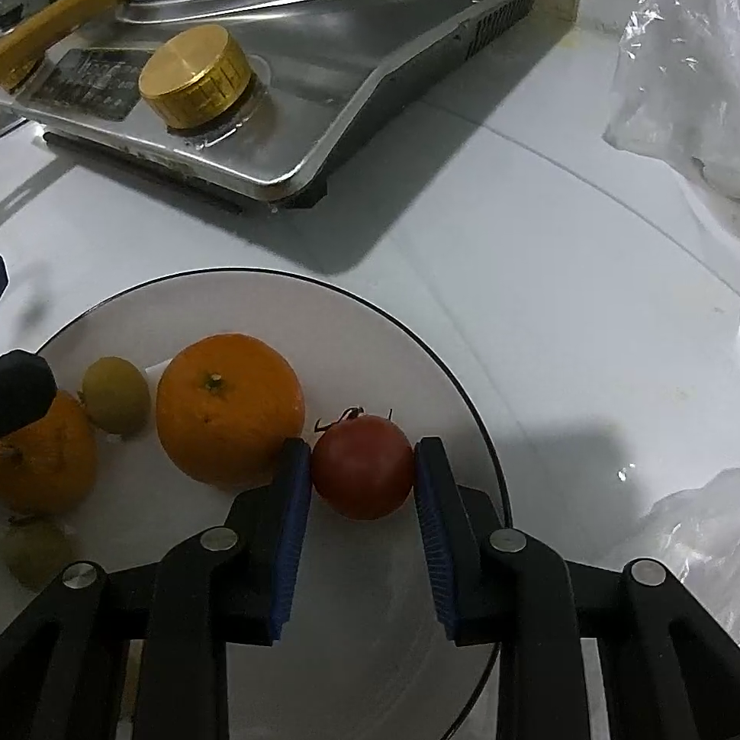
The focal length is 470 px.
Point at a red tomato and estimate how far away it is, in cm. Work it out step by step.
Location: (361, 456)
Endpoints: (325, 429), (402, 502)
Size in the image = √((402 − 325)² + (502 − 429)²) = 106 px
True size ≈ 2.7 cm
Depth = focal length × true size / size in the image = 470 × 2.7 / 106 = 12.0 cm
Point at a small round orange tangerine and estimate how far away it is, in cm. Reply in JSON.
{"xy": [230, 398], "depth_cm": 11.5}
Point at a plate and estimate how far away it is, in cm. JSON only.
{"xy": [336, 715], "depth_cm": 9.6}
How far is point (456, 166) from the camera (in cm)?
23.2
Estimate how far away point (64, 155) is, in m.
0.287
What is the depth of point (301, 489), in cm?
10.0
